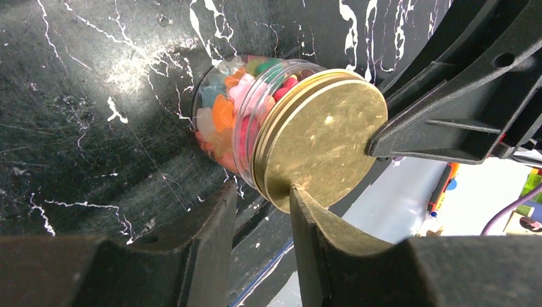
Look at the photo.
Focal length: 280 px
> what's the forward distance to the gold lid at 322,121 from the fingertips along the tool axis
(Unit: centimeters)
1.5 centimeters
> What lateral offset do the fingertips have to make up to be aligned with the gold lid at 322,121? (Unit: centimeters)
Right: 2.9 centimeters
> what's the forward distance to the jar at 258,134 from the fingertips along the tool axis
(Unit: centimeters)
1.1 centimeters
> Is the arm lined up on the jar at 258,134, give or take 1.5 centimeters? (Y/N)
N
